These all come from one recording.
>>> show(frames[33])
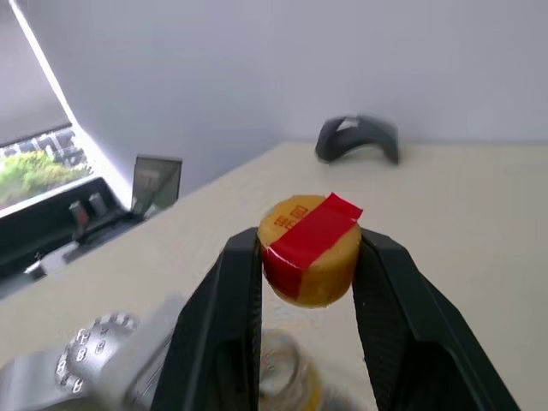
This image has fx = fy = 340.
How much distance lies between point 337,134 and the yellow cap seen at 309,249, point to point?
67.6 centimetres.
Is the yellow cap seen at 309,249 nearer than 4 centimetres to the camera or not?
No.
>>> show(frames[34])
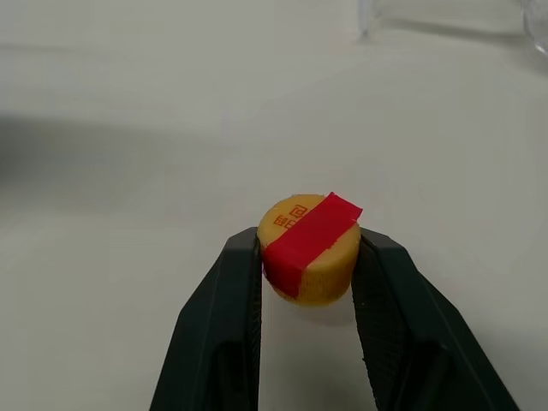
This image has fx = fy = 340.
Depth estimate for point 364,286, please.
8.4 centimetres.
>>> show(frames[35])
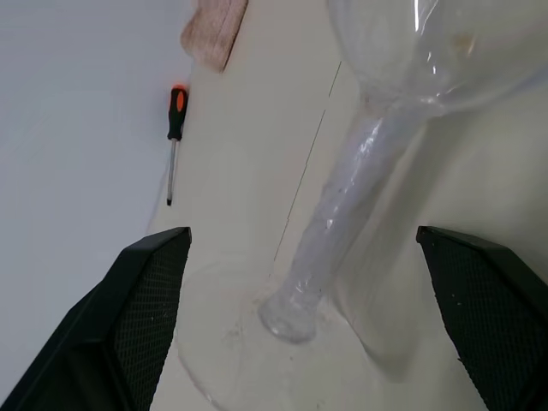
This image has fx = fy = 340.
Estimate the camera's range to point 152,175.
58.4 centimetres.
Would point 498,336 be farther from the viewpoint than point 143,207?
No.
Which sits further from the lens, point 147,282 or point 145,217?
Point 145,217.
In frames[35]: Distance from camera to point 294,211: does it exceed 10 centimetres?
Yes.
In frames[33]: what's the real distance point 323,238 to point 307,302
1.7 centimetres.
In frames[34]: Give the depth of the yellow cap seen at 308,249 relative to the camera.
8.0 centimetres.
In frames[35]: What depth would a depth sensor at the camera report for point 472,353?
7.6 centimetres.
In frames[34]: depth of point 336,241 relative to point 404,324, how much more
2.1 centimetres.
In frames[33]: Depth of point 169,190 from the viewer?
106.3 centimetres.
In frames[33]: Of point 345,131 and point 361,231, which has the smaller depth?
Point 361,231.
